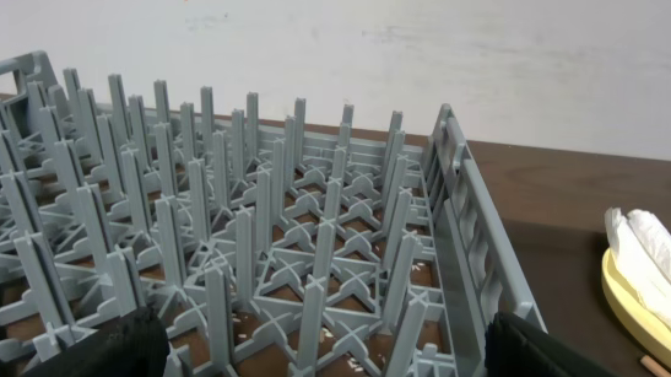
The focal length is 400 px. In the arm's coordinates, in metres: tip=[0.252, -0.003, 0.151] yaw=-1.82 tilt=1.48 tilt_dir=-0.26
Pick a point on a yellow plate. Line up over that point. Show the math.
Yellow plate: at (643, 324)
Going straight down, the gripper lands: below the picture
Offset right in the picture ≈ 0.257 m
Offset up in the picture ≈ 0.140 m
Picture right, in the arm's axes = (cos(yaw), sin(yaw)) = (cos(-1.82), sin(-1.82)) = (-0.247, -0.969)
Picture up, in the arm's axes = (-sin(yaw), cos(yaw)) = (0.969, -0.247)
Move = offset right × picture right + offset up × picture up = 0.257 × (-0.247, -0.969) + 0.140 × (0.969, -0.247) = (0.072, -0.284) m
New position = tip + move = (0.252, -0.003) + (0.072, -0.284) = (0.324, -0.287) m
Length of the move = √(0.072² + (-0.284)²) = 0.293 m
Lined up already (within 0.02 m)? 0.293 ≥ 0.02, so no
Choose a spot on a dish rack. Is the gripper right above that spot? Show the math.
Dish rack: at (299, 235)
Going straight down, the gripper lands: below the picture
Offset right in the picture ≈ -0.008 m
Offset up in the picture ≈ 0.216 m
Picture right, in the arm's axes = (cos(yaw), sin(yaw)) = (cos(-1.82), sin(-1.82)) = (-0.247, -0.969)
Picture up, in the arm's axes = (-sin(yaw), cos(yaw)) = (0.969, -0.247)
Move = offset right × picture right + offset up × picture up = -0.008 × (-0.247, -0.969) + 0.216 × (0.969, -0.247) = (0.211, -0.046) m
New position = tip + move = (0.252, -0.003) + (0.211, -0.046) = (0.463, -0.049) m
Length of the move = √(0.211² + (-0.046)²) = 0.216 m
Lined up (within 0.02 m)? 0.216 ≥ 0.02, so no
